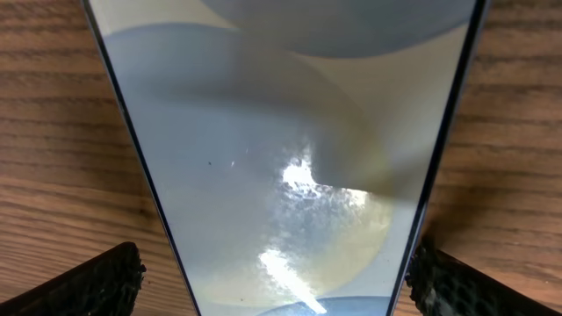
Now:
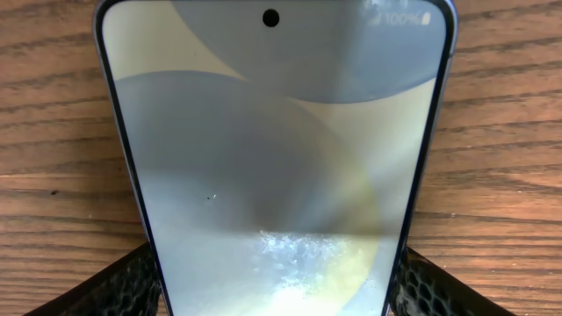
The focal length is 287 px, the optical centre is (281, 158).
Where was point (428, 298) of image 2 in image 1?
on the gripper
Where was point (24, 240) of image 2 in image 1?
[104, 237]
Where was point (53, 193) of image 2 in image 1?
[139, 210]
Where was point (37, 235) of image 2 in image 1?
[116, 236]
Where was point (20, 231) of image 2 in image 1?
[103, 231]
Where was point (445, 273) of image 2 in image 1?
on the gripper
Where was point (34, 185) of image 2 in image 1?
[124, 202]
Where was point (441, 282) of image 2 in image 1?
on the gripper
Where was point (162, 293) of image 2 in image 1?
on the gripper
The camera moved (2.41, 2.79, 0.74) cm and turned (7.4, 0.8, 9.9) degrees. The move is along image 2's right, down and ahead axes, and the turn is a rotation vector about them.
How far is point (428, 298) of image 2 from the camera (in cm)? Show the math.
Match in image 1: it moves with the camera, so can't triangulate
Estimated depth ≈ 7.3 cm
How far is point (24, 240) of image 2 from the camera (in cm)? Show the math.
Match in image 1: (104, 237)
Lens distortion: small
Without the rotation = (104, 237) rotated by (-7.4, -0.8, -9.9) degrees = (109, 311)
Parallax in x = 109 - 24 = 85 px
Pixels from centre = 109 - 281 = -172 px
Depth = (focal length × move right - pixels from centre × move ahead) / parallax = (287 × 2.41 - (-172) × 0.74) / 85 = (691.67 - (-127.28)) / 85 = 818.95 / 85 = 9.6 cm
